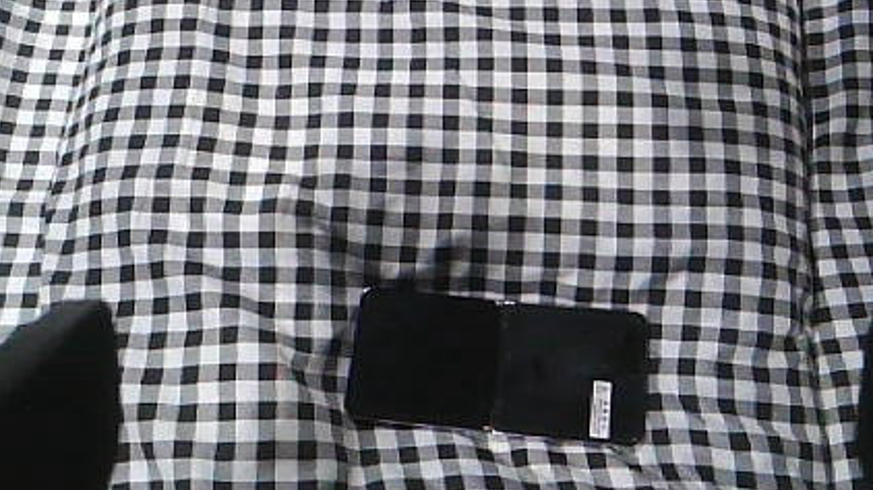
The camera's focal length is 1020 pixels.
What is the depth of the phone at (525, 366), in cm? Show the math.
True size ≈ 16.8 cm
Opposite edges: (351, 353), (646, 376)
Size in pixels = √((646 - 351)² + (376 - 353)²) = 296 px
Distance from the camera = focal length · true size / size in pixels = 1020 · 16.8 / 296 = 57.9 cm
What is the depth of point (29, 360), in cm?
9.5
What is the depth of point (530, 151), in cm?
60.8
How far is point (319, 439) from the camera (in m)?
0.544
